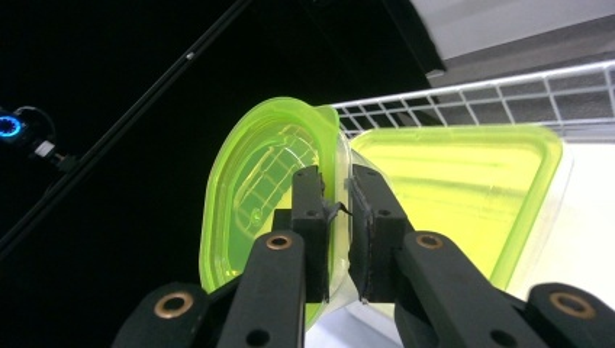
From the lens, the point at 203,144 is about 1.162 metres away.
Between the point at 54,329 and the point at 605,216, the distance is 1.339 metres.
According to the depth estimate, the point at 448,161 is 0.206 metres from the camera.
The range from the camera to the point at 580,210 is 0.344 metres.
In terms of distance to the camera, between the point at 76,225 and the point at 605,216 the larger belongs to the point at 76,225.
